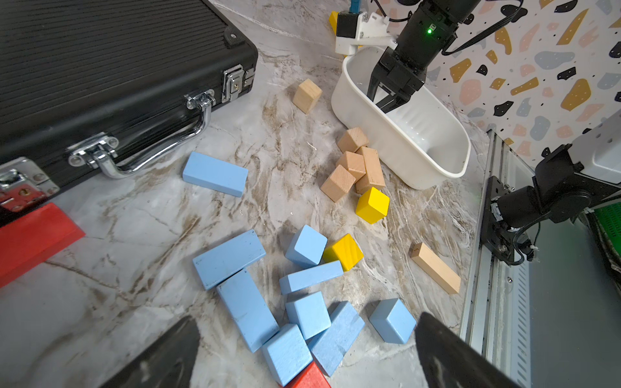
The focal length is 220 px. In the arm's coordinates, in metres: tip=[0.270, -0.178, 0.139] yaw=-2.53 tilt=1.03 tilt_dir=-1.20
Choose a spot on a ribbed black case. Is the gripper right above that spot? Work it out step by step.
Ribbed black case: at (102, 65)
Spot straight below the gripper: (257, 329)
Gap right in the picture ≈ -0.156 m
Gap up in the picture ≈ 0.176 m
Picture right, in the arm's axes = (cos(yaw), sin(yaw)) = (cos(-2.53), sin(-2.53)) = (-0.819, -0.574)
Picture up, in the arm's axes = (-sin(yaw), cos(yaw)) = (0.574, -0.819)
Move = gap right × picture right + gap up × picture up = -0.156 × (-0.819, -0.574) + 0.176 × (0.574, -0.819) = (0.229, -0.055) m
Goal = tip + move = (0.270, -0.178) + (0.229, -0.055) = (0.499, -0.233) m
Length of the move = √(0.229² + (-0.055)²) = 0.236 m
Lined up (within 0.02 m)? 0.236 ≥ 0.02, so no
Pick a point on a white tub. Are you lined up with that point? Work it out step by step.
White tub: at (408, 152)
Spot straight below the gripper: (257, 329)
Gap right in the picture ≈ 0.190 m
Gap up in the picture ≈ 0.213 m
Picture right, in the arm's axes = (cos(yaw), sin(yaw)) = (cos(-2.53), sin(-2.53)) = (-0.819, -0.574)
Picture up, in the arm's axes = (-sin(yaw), cos(yaw)) = (0.574, -0.819)
Move = gap right × picture right + gap up × picture up = 0.190 × (-0.819, -0.574) + 0.213 × (0.574, -0.819) = (-0.033, -0.284) m
Goal = tip + move = (0.270, -0.178) + (-0.033, -0.284) = (0.237, -0.462) m
Length of the move = √((-0.033)² + (-0.284)²) = 0.286 m
Lined up (within 0.02 m)? 0.286 ≥ 0.02, so no
